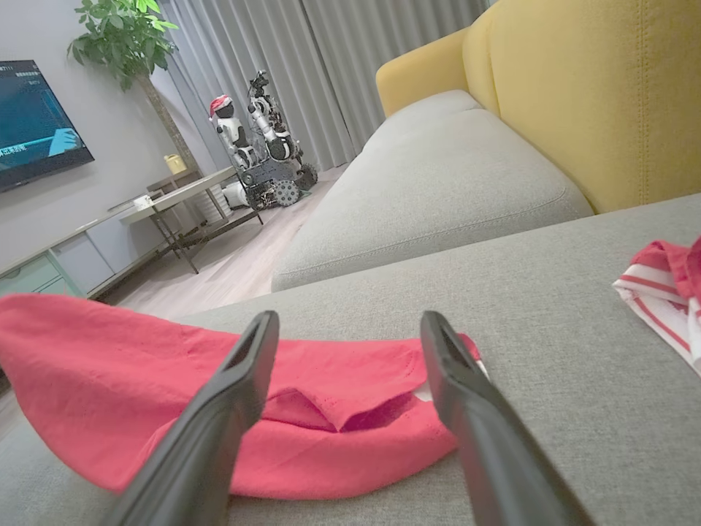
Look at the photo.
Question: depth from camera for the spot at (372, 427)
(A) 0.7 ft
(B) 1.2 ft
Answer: (A) 0.7 ft

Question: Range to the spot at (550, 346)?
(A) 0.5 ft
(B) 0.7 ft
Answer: (B) 0.7 ft

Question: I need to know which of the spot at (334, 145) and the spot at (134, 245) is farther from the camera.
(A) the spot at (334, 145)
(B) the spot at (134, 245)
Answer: (A) the spot at (334, 145)

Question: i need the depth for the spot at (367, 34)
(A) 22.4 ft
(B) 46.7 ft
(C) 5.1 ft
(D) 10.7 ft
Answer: (D) 10.7 ft

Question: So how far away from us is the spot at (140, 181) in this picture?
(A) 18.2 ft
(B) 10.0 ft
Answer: (B) 10.0 ft

